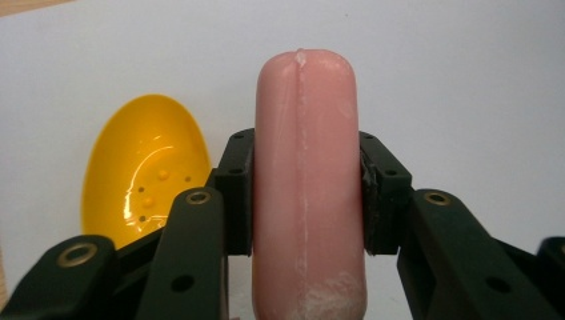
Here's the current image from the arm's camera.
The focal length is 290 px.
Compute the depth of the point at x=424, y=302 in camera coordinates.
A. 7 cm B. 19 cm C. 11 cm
A. 7 cm
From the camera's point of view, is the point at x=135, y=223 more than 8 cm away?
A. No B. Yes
B. Yes
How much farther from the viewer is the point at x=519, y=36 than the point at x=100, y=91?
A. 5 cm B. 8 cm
B. 8 cm
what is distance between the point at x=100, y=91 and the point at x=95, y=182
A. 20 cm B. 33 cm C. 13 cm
C. 13 cm
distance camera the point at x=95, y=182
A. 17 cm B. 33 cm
A. 17 cm
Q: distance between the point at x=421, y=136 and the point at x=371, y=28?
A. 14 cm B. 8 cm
A. 14 cm
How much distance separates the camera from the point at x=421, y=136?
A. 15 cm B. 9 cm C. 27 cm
C. 27 cm
